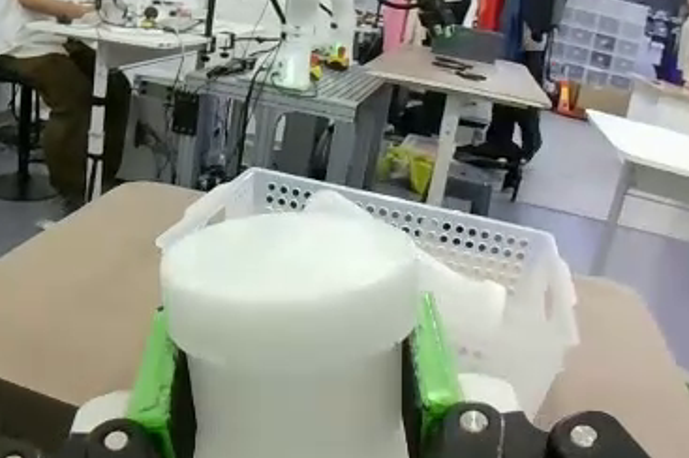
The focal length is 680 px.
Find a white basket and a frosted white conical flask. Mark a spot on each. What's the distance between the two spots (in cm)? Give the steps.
White basket: pixel (517, 256), depth ≈ 58.5 cm
Frosted white conical flask: pixel (291, 310), depth ≈ 11.2 cm
Difference across the image ≈ 20.8 cm
Depth difference = 58.5 - 11.2 = 47.3 cm
Straight-line distance = sqrt(difference across the image^2 + depth difference^2) = sqrt(20.8^2 + 47.3^2) = 51.7 cm
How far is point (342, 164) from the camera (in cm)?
234.7
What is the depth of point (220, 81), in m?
2.241
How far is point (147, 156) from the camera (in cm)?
311.0
